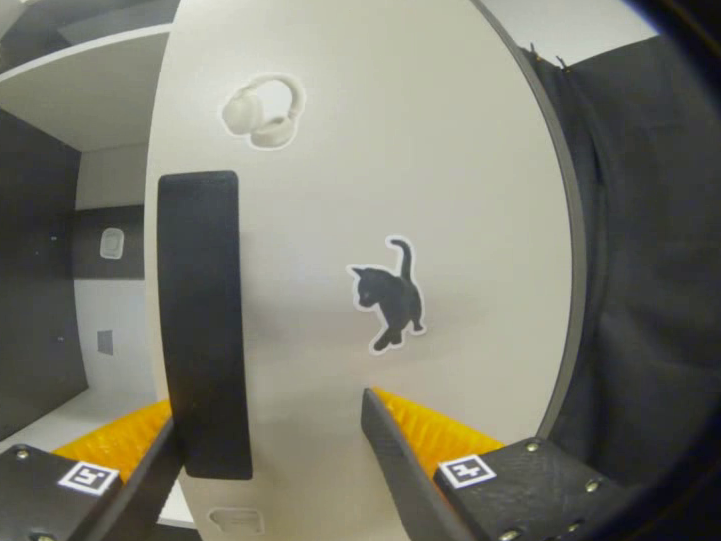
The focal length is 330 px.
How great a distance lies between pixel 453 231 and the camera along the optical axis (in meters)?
0.164

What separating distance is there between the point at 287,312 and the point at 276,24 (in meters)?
0.198

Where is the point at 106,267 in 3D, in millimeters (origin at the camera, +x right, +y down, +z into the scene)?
(-391, -3, 384)

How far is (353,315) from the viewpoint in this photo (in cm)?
15.0

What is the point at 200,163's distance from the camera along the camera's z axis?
0.427 feet

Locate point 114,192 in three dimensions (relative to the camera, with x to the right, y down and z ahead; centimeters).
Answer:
(-38.1, -14.4, 38.2)

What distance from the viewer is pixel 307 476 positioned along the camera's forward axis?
5.69 inches

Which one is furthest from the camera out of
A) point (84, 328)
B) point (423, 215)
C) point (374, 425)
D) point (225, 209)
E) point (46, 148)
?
point (84, 328)

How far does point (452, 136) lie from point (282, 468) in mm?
228

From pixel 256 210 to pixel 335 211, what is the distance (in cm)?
3.7

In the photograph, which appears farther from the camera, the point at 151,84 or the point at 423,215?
the point at 151,84

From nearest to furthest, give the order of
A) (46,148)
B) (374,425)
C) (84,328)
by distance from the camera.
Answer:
(374,425) < (46,148) < (84,328)

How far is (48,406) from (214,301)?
1.349 feet

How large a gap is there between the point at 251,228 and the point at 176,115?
8.2 cm

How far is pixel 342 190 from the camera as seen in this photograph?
0.148 m

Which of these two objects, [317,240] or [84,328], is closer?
[317,240]

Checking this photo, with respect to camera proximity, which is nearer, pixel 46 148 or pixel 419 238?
pixel 419 238

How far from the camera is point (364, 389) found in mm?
151

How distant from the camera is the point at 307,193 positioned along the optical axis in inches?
5.67

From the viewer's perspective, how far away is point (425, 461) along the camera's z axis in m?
0.088

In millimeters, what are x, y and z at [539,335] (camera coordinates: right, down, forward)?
(120, 46, 182)

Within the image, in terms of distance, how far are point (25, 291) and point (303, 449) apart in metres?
0.379

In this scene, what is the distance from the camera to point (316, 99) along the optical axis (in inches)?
5.72
